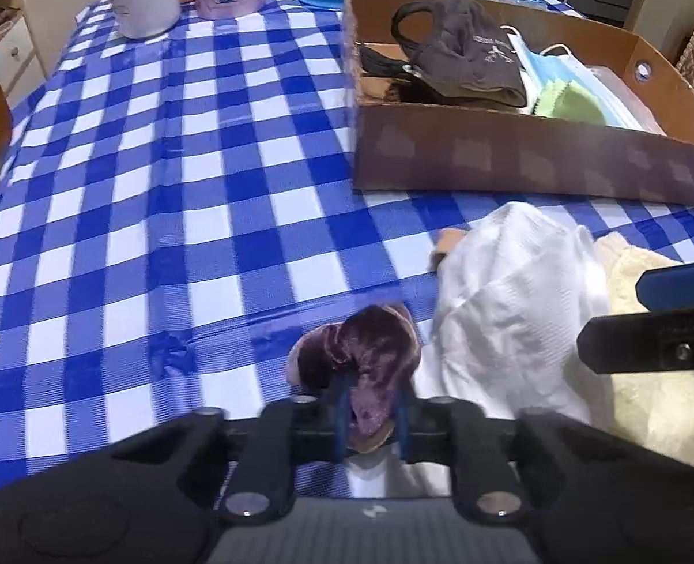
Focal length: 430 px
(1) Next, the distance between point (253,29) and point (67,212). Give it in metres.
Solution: 0.271 metres.
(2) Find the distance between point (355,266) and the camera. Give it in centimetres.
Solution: 23.5 centimetres.
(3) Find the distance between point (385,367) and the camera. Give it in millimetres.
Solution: 148 millimetres.
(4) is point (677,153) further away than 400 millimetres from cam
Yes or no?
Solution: No.
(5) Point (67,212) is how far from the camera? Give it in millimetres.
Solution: 255 millimetres.
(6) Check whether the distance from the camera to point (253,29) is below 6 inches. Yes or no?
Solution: No.
